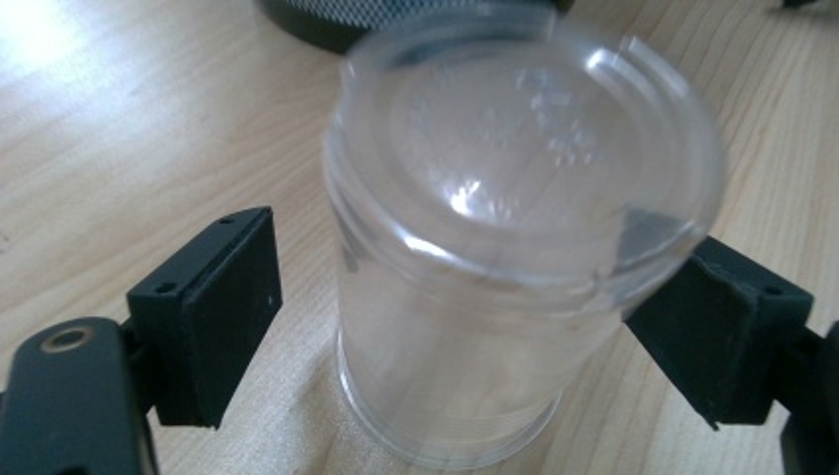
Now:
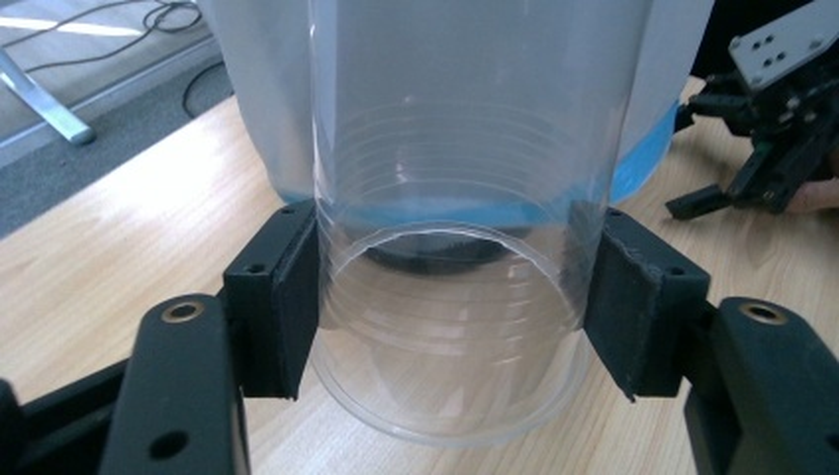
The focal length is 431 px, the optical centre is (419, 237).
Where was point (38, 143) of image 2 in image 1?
out of view
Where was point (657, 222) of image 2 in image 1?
[760, 13]
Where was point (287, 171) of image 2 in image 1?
out of view
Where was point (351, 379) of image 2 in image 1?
moved
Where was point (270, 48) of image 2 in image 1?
out of view
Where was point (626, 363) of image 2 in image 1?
on the gripper
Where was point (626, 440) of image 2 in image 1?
hidden
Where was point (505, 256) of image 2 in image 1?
moved
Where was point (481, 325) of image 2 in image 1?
moved
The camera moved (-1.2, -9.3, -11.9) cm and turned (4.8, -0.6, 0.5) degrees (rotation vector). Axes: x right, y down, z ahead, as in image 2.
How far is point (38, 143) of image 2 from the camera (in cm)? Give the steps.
Match in image 1: out of view, so can't triangulate
Depth ~ 132.2 cm
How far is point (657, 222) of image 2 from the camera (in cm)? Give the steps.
Match in image 1: (760, 13)
Lens distortion: small
Without the rotation = (760, 13) rotated by (-4.8, 0.6, -0.5) degrees = (752, 53)
Parallax in y = 53 - 222 = -169 px
Pixels from centre = 53 - 237 = -184 px
Depth = (focal length * move down - pixels from centre * move ahead) / parallax = (431 * (-9.3) - (-184) * (-11.9)) / (-169) = (-4008.3 - 2189.6) / (-169) = -6197.9 / (-169) = 36.7 cm
